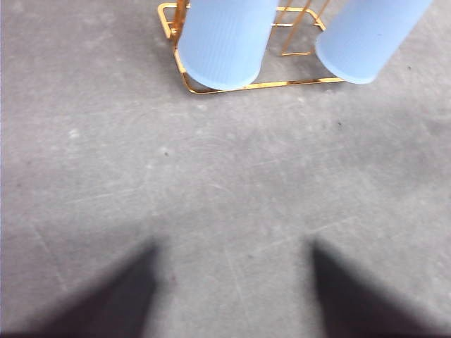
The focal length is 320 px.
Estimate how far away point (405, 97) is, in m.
0.46
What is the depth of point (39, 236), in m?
0.24
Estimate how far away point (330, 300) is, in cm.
8.6
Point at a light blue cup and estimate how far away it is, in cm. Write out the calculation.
Pixel: (223, 41)
Edge pixels: (183, 27), (265, 49)
Span in the image = √((265 - 183)² + (49 - 27)²) = 85 px
True span ≈ 7.5 cm
Distance from the camera = focal length × true span / span in the image = 320 × 7.5 / 85 = 28.2 cm
